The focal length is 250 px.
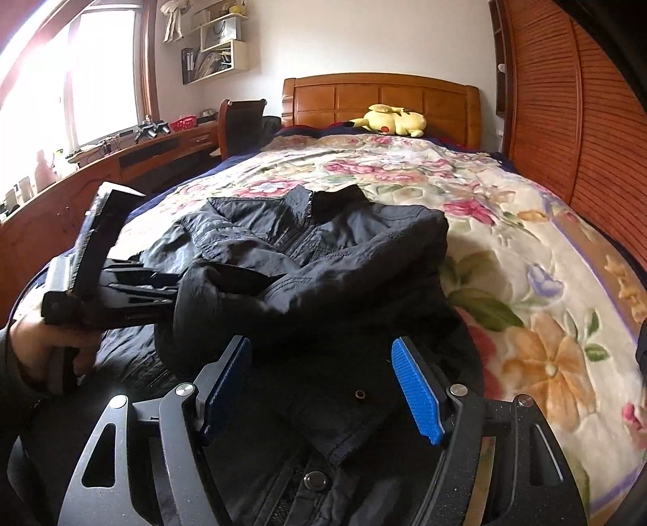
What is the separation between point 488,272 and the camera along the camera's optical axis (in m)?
0.324

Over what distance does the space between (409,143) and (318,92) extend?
79.4 cm

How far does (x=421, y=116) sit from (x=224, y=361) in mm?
1639

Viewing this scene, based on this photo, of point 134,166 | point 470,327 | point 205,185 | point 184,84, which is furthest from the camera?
point 184,84

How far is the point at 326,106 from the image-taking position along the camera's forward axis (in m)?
1.470

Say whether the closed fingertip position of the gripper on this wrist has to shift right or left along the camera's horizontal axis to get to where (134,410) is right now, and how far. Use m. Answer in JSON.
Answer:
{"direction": "left", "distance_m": 0.067}

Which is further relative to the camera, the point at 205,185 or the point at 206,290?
the point at 205,185

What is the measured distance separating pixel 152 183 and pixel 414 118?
1.625 m

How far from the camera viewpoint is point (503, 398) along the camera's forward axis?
16.8cm

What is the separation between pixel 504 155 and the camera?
3.537ft

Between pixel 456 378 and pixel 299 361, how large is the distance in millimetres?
133

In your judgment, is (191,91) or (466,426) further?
(191,91)

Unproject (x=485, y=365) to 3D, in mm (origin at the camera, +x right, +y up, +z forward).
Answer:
(161, -88, 201)

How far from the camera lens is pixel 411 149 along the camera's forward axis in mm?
1155

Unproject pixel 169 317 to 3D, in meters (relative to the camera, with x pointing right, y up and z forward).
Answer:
(-0.122, -0.033, 0.172)

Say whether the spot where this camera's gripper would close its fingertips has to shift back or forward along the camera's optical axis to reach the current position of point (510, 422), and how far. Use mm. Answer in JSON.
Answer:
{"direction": "back", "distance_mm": 73}

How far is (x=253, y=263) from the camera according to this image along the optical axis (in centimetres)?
30.0

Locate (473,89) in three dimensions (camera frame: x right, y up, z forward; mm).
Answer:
(1045, 1302, 1142)

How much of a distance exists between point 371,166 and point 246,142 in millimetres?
825

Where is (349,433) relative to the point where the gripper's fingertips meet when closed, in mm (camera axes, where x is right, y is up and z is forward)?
(16, -67, 13)

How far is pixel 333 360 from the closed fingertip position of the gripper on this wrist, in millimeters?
63

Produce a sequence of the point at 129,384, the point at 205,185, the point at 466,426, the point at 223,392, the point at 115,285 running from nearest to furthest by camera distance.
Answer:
the point at 466,426
the point at 223,392
the point at 115,285
the point at 129,384
the point at 205,185

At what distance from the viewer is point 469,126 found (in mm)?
1272

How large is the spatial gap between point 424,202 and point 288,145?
102.1 cm

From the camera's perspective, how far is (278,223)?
0.429 metres

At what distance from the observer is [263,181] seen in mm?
747

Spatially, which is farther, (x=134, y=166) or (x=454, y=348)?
(x=134, y=166)
